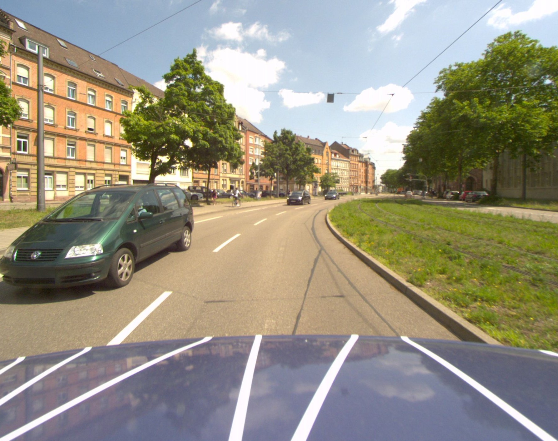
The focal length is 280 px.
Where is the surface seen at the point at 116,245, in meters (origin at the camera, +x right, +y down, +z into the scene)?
(-2.64, 0.41, 4.47)

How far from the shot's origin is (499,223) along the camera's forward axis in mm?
12958

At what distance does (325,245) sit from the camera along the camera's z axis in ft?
28.1

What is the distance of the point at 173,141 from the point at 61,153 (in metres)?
19.3

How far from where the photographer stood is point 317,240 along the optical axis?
368 inches

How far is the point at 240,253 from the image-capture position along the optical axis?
7739 millimetres

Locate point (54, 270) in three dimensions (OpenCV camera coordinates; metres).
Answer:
(-3.18, 0.69, 3.87)

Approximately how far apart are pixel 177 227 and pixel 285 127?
42304 millimetres

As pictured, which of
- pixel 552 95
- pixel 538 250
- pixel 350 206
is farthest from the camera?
pixel 552 95

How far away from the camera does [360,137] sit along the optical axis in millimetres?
22572

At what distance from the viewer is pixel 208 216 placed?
1933cm

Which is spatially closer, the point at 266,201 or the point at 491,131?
the point at 491,131

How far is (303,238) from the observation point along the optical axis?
9.89 meters

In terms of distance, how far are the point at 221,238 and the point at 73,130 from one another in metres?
30.5

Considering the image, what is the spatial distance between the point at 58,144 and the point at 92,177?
5.16 meters

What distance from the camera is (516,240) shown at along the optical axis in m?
9.11

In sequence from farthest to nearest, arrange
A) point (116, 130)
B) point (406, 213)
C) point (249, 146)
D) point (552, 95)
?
1. point (249, 146)
2. point (116, 130)
3. point (552, 95)
4. point (406, 213)

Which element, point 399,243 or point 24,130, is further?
point 24,130

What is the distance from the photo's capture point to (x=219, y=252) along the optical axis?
785cm

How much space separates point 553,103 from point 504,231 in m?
27.4

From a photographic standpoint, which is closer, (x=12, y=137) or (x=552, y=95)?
(x=12, y=137)

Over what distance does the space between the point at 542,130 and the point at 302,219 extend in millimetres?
23248

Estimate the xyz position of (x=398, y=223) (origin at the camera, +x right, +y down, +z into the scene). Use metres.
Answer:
(5.07, 0.08, 12.76)
